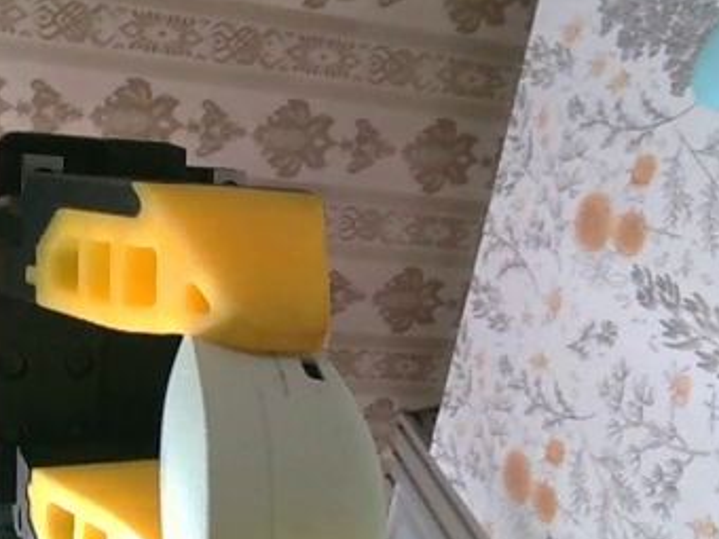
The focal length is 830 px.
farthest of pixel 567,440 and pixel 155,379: pixel 567,440
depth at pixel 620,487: 521 mm
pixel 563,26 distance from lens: 626 mm
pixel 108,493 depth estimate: 154 mm
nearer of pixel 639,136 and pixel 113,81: pixel 639,136
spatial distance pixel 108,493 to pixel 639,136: 459 mm
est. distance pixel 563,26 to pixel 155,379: 520 mm
